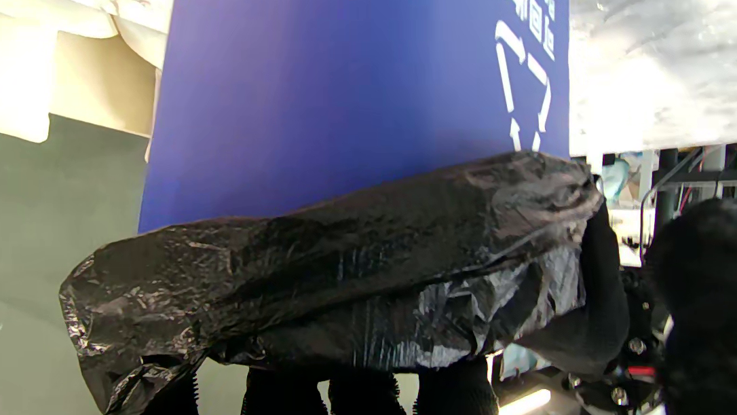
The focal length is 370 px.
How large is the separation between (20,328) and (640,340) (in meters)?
0.655

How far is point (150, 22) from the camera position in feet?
1.344

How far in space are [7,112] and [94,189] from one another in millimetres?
126

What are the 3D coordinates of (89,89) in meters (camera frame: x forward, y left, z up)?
(0.503, 0.380, 0.159)

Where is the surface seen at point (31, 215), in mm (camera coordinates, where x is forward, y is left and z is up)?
(456, 424, -10)

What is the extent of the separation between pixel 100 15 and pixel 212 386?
583 millimetres

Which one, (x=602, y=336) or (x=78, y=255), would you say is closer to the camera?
(x=602, y=336)

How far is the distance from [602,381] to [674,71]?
0.390 meters

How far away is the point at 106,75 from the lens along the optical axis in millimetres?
520

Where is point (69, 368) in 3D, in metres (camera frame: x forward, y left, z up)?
(0.485, 0.408, -0.219)

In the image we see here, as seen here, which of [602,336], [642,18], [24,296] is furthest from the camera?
[24,296]

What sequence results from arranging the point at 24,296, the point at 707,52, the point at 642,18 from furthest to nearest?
the point at 24,296 > the point at 707,52 > the point at 642,18

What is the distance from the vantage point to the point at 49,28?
47.2cm

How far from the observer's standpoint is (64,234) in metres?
0.482

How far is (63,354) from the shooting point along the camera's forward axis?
48.0cm

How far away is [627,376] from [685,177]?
0.823m

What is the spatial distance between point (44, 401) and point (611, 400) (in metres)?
0.643

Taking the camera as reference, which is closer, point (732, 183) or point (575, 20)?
point (575, 20)

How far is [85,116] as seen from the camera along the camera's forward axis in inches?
19.58

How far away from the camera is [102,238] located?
0.517 meters

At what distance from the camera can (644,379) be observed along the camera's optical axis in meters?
0.240

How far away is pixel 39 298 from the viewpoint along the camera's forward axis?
18.09 inches

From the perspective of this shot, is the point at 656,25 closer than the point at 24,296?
Yes
